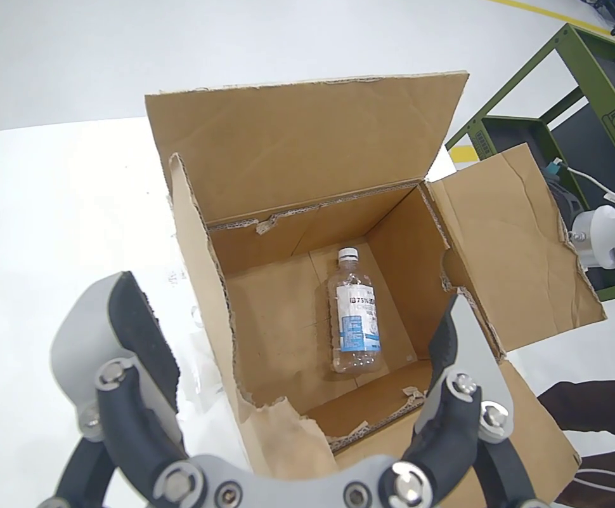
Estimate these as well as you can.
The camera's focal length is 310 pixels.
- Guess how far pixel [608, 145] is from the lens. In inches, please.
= 44.4
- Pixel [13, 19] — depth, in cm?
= 115.3
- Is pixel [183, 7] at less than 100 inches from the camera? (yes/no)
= Yes.
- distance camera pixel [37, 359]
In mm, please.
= 333
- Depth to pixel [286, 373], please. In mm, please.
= 413
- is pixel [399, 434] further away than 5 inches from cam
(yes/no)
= Yes.
